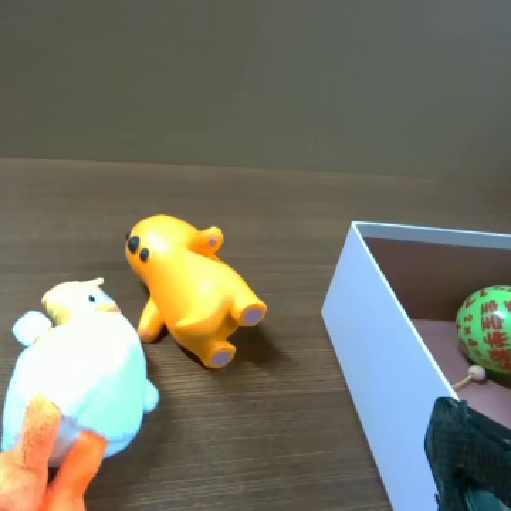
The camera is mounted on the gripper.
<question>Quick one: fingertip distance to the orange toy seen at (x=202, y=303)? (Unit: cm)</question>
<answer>around 21.1 cm</answer>
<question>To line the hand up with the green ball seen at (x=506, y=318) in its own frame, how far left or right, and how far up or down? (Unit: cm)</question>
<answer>21.2 cm right and 11.0 cm down</answer>
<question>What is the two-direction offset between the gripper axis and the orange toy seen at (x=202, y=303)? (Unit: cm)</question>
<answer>0.4 cm left and 9.0 cm down</answer>
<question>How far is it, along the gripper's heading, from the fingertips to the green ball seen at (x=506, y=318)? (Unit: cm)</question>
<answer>around 20.2 cm</answer>
